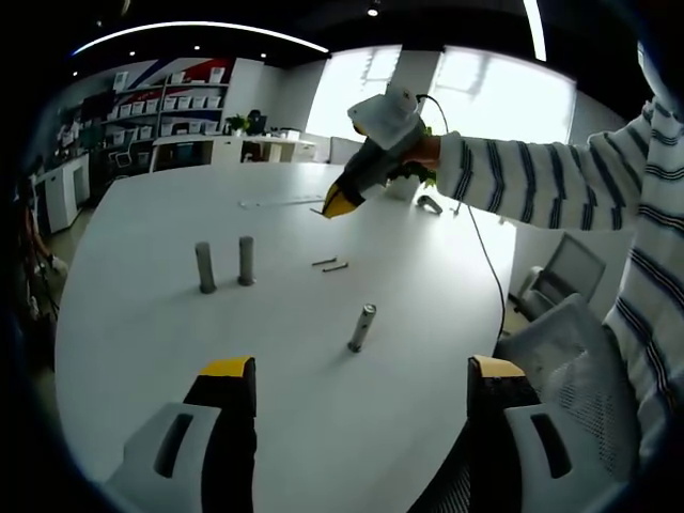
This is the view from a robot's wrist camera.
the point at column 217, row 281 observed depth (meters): 0.27
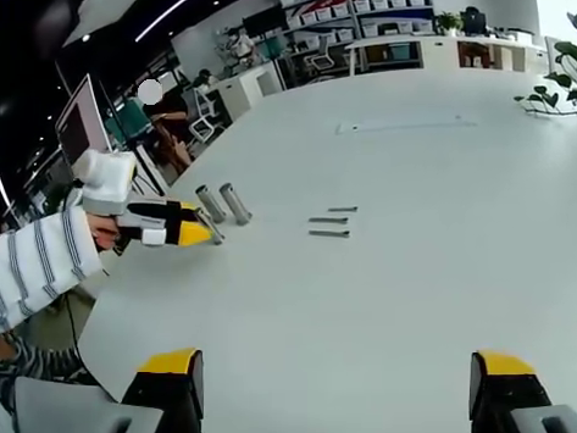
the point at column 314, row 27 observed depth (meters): 4.05
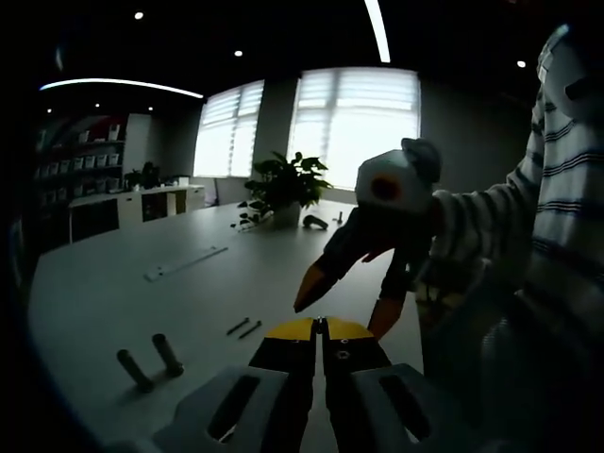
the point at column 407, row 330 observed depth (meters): 0.32
